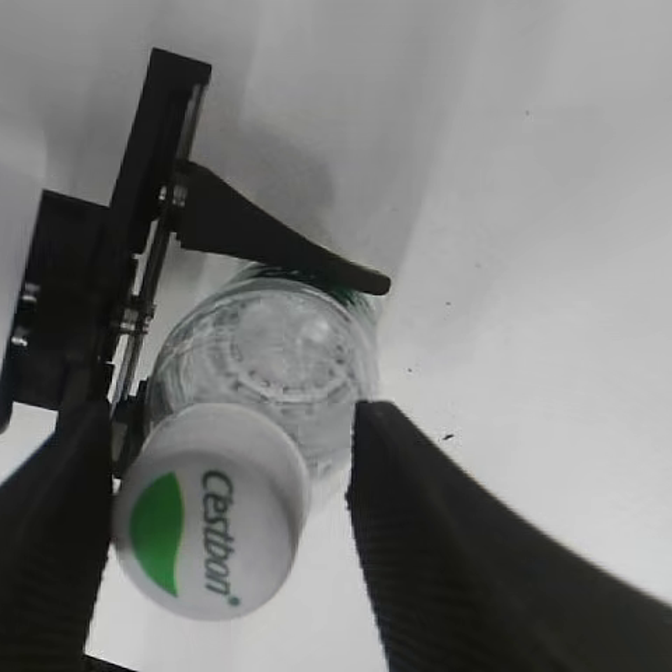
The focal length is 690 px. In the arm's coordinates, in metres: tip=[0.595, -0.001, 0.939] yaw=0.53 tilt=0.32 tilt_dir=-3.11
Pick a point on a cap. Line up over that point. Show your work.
Cap: at (226, 538)
Spot straight below the gripper: (234, 454)
Offset right in the picture ≈ 0.003 m
Offset up in the picture ≈ -0.004 m
Picture right, in the arm's axes = (cos(yaw), sin(yaw)) = (cos(0.53), sin(0.53)) = (0.863, 0.506)
Picture up, in the arm's axes = (-sin(yaw), cos(yaw)) = (-0.506, 0.863)
Move = offset right × picture right + offset up × picture up = 0.003 × (0.863, 0.506) + (-0.004) × (-0.506, 0.863) = (0.005, -0.002) m
Goal = tip + move = (0.595, -0.001) + (0.005, -0.002) = (0.600, -0.003) m
Length of the move = √(0.005² + (-0.002)²) = 0.005 m
Lined up before moving (within 0.02 m)? 0.005 < 0.02, so yes
